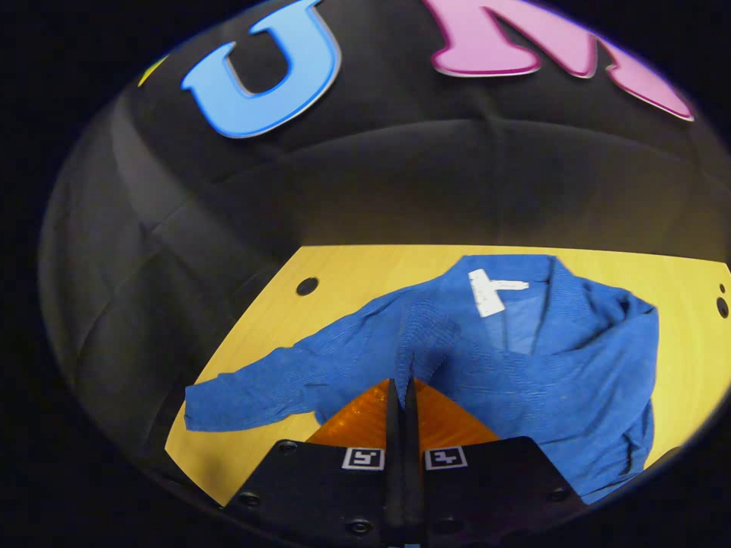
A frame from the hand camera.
[INFO] the counter at x=287, y=320 depth value: 0.427 m
[INFO] the blue garment at x=560, y=380 depth value: 0.171 m
[INFO] the point at x=271, y=313 depth value: 0.457 m
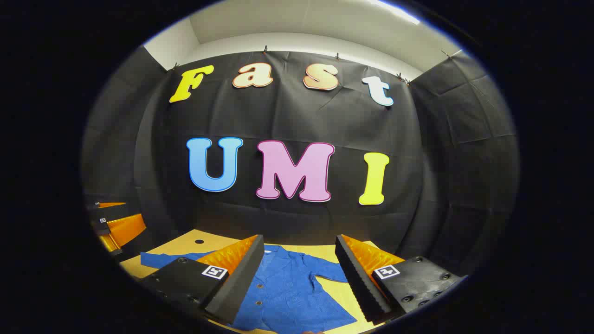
[INFO] the point at x=213, y=86 depth value: 0.641 m
[INFO] the point at x=386, y=214 depth value: 0.725 m
[INFO] the point at x=409, y=212 depth value: 0.734 m
